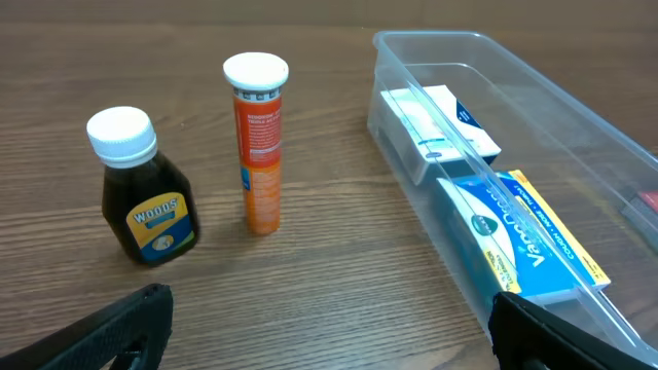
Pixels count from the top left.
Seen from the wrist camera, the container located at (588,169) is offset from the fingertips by 20.7 centimeters to the right.
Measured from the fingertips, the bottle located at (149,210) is 15.0 centimeters away.
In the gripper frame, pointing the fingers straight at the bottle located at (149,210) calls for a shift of 10.8 centimeters to the left and 2.8 centimeters down.
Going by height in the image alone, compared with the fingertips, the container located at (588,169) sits higher.
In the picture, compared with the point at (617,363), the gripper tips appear higher.
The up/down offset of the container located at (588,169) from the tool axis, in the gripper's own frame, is 3.2 centimeters down.
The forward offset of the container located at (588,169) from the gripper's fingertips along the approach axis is 17.3 centimeters.
